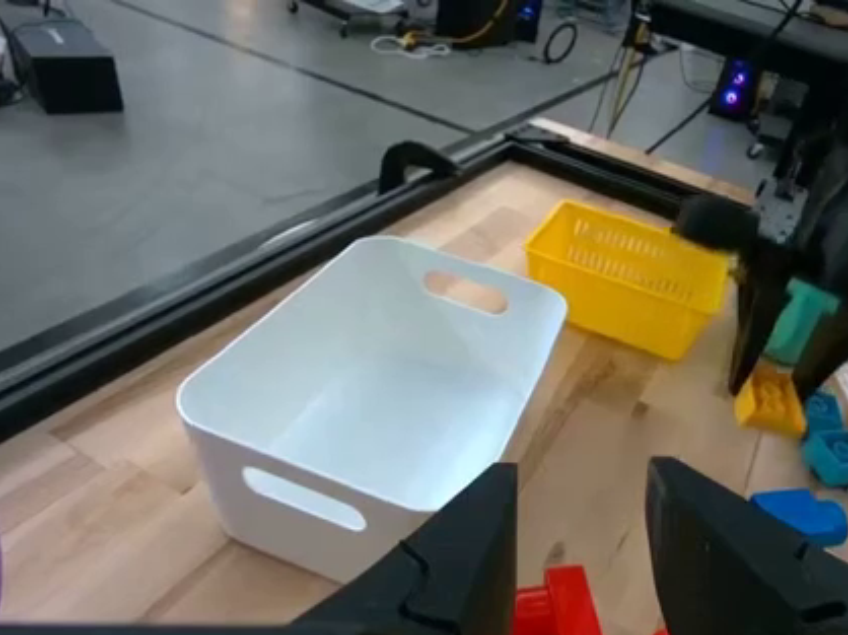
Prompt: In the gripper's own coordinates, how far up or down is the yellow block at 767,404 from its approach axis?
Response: Down by 9.6 centimetres

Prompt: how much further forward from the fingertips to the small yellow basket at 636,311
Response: 38.4 centimetres

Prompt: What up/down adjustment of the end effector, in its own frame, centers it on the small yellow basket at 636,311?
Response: Down by 7.0 centimetres

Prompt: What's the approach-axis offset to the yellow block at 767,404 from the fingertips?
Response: 26.4 centimetres

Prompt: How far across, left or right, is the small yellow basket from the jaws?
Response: Right by 7.3 centimetres

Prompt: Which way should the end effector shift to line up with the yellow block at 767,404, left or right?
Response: Right

